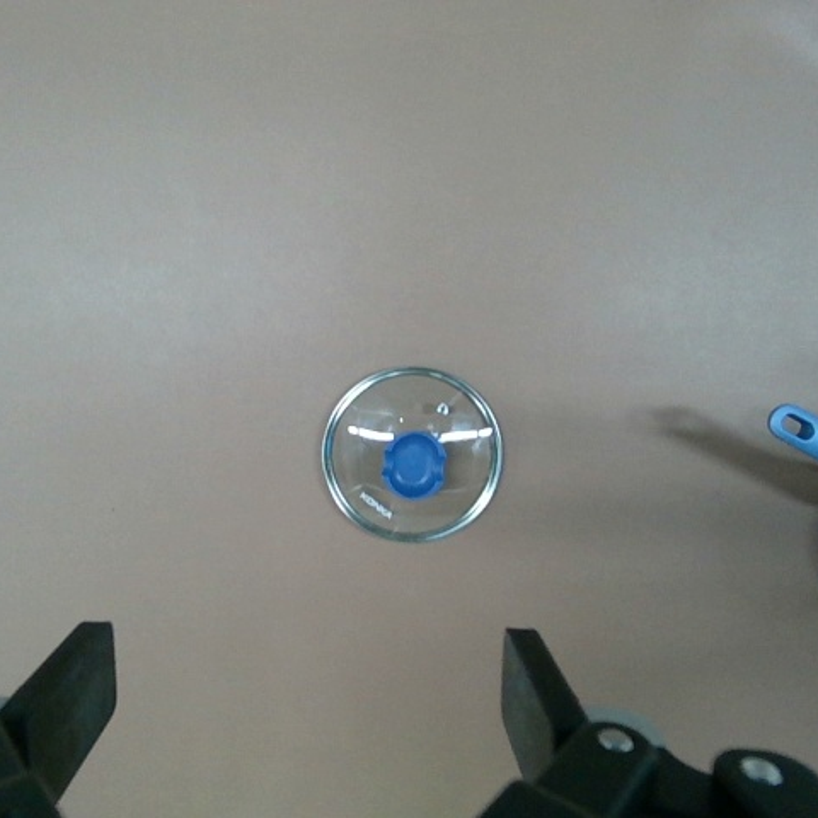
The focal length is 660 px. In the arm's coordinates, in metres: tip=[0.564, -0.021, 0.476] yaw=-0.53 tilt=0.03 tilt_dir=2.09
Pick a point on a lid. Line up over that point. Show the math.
Lid: at (411, 438)
Where the gripper would land: (355, 444)
Offset right in the image ≈ 0.052 m
Offset up in the image ≈ 0.011 m
Image right, in the arm's axes = (cos(yaw), sin(yaw)) = (cos(-0.53), sin(-0.53)) = (0.863, -0.506)
Image up, in the arm's axes = (-sin(yaw), cos(yaw)) = (0.506, 0.863)
Move = offset right * image right + offset up * image up = 0.052 * (0.863, -0.506) + 0.011 * (0.506, 0.863) = (0.050, -0.017) m
New position = tip + move = (0.564, -0.021) + (0.050, -0.017) = (0.614, -0.038) m
Length of the move = sqrt(0.050^2 + (-0.017)^2) = 0.053 m
Lined up before the move (within 0.02 m)? 0.053 >= 0.02, so no
